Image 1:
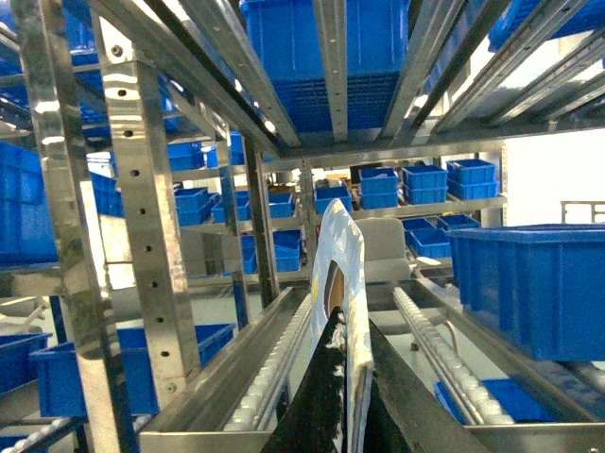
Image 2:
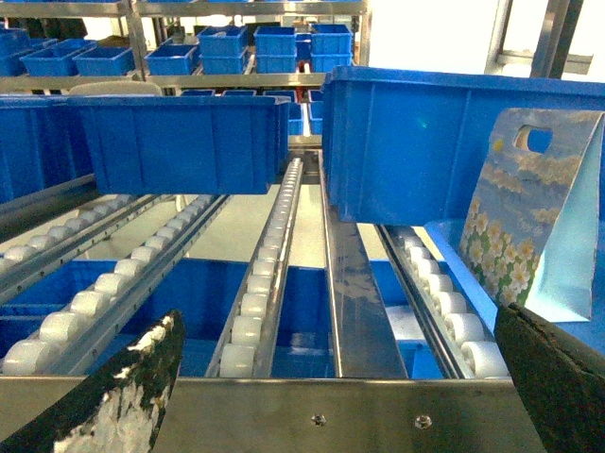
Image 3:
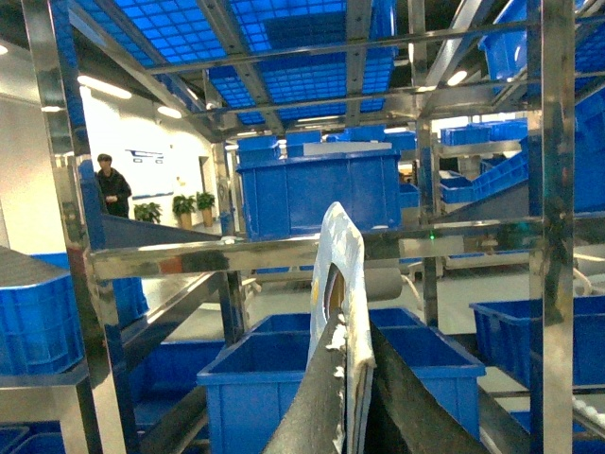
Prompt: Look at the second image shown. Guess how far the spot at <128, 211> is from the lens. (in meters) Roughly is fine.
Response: 0.67 m.

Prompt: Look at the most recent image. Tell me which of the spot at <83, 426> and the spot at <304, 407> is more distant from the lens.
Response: The spot at <83, 426>.

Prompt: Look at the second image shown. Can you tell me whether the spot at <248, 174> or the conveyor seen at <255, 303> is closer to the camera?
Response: The conveyor seen at <255, 303>.

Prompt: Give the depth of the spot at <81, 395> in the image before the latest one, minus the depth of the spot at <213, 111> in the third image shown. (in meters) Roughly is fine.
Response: -0.93 m.

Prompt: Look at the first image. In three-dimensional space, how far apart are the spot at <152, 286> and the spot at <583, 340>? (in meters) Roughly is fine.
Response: 0.59 m.

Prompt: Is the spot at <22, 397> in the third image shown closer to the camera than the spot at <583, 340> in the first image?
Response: No.

